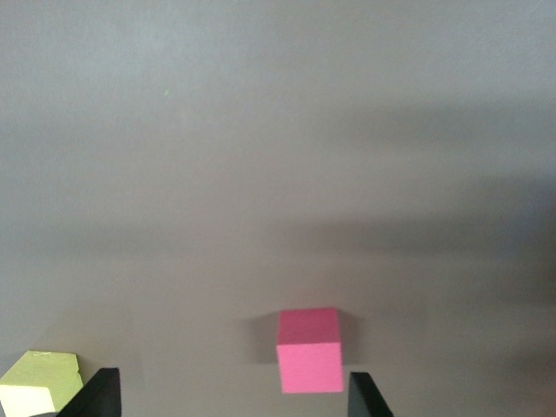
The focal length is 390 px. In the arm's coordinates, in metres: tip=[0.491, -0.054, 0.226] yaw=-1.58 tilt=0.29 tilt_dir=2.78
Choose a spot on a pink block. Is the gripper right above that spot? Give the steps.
Pink block: at (309, 345)
Going straight down, the gripper lands at: (272, 223)
Error right in the picture ≈ 0.037 m
Error up in the picture ≈ -0.103 m
Picture right, in the arm's axes = (cos(yaw), sin(yaw)) = (cos(-1.58), sin(-1.58)) = (-0.009, -1.000)
Picture up, in the arm's axes = (-sin(yaw), cos(yaw)) = (1.000, -0.009)
Move = error right · picture right + error up · picture up = 0.037 · (-0.009, -1.000) + (-0.103) · (1.000, -0.009) = (-0.103, -0.036) m
Goal = tip + move = (0.491, -0.054) + (-0.103, -0.036) = (0.388, -0.090) m
Length of the move = √((-0.103)² + (-0.036)²) = 0.109 m
Lined up (within 0.02 m)? 0.109 ≥ 0.02, so no
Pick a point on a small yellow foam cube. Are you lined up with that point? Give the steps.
Small yellow foam cube: at (43, 381)
Going straight down, the gripper lands at: (272, 223)
Error right in the picture ≈ -0.253 m
Error up in the picture ≈ -0.171 m
Picture right, in the arm's axes = (cos(yaw), sin(yaw)) = (cos(-1.58), sin(-1.58)) = (-0.009, -1.000)
Picture up, in the arm's axes = (-sin(yaw), cos(yaw)) = (1.000, -0.009)
Move = error right · picture right + error up · picture up = -0.253 · (-0.009, -1.000) + (-0.171) · (1.000, -0.009) = (-0.169, 0.255) m
Goal = tip + move = (0.491, -0.054) + (-0.169, 0.255) = (0.322, 0.201) m
Length of the move = √((-0.169)² + 0.255²) = 0.306 m
Lined up (within 0.02 m)? 0.306 ≥ 0.02, so no
